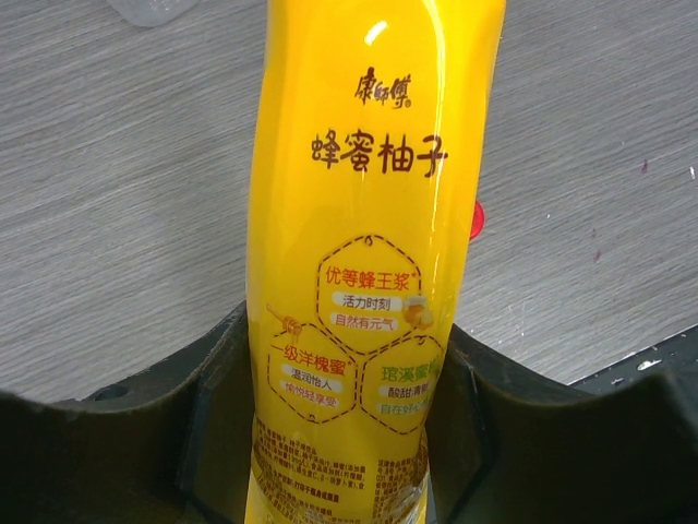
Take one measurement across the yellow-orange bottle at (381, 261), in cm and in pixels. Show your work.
True span ≈ 4.4 cm
Edges: (249, 248), (463, 269)
Span in pixels = √((463 − 249)² + (269 − 248)²) = 215 px
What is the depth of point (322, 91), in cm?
7.6
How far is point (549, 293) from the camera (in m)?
0.280
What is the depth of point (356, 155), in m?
0.076
